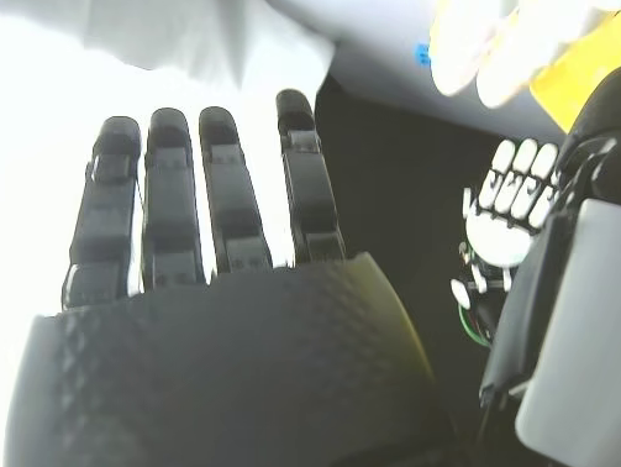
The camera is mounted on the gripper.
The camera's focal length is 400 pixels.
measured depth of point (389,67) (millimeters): 563
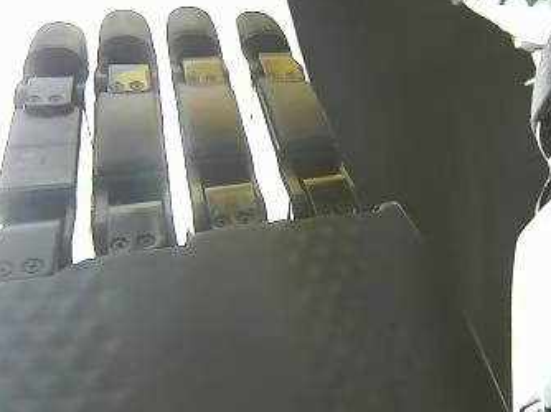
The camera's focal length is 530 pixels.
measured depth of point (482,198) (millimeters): 865
